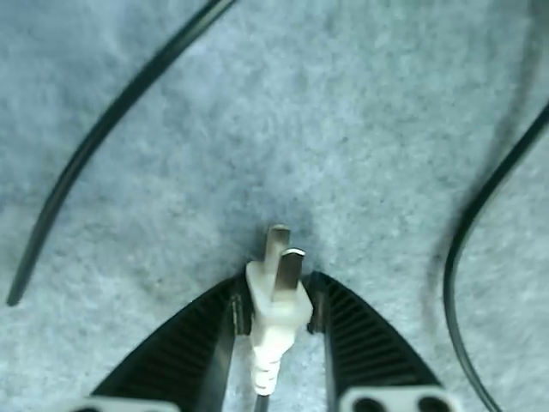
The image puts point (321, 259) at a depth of 136 mm.
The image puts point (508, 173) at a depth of 125 mm.
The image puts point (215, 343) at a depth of 95 mm.
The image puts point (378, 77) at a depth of 114 mm.
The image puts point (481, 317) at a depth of 150 mm.
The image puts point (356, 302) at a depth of 111 mm.
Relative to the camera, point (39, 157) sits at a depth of 114 mm.
